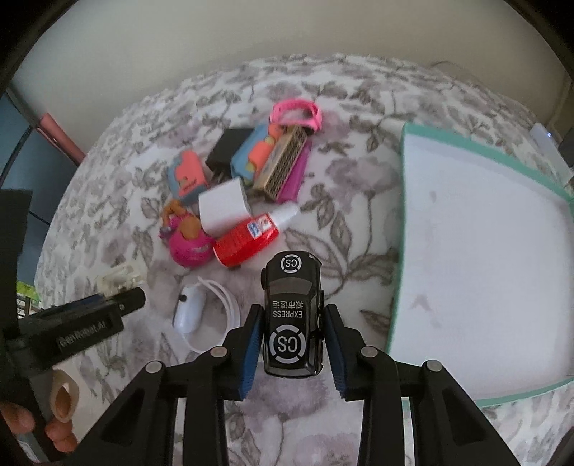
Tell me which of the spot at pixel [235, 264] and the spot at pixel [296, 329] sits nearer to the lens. The spot at pixel [296, 329]
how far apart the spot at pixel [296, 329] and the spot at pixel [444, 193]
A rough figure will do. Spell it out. Eighteen centimetres
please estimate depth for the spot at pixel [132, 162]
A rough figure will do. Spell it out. Twenty-eight centimetres
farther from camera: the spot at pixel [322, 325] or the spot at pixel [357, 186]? The spot at pixel [357, 186]
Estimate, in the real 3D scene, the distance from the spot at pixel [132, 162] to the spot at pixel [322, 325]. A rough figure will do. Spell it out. Thirty-nine centimetres
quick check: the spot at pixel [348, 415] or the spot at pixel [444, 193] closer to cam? The spot at pixel [348, 415]
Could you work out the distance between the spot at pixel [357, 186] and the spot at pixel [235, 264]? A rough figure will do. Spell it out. Thirteen centimetres
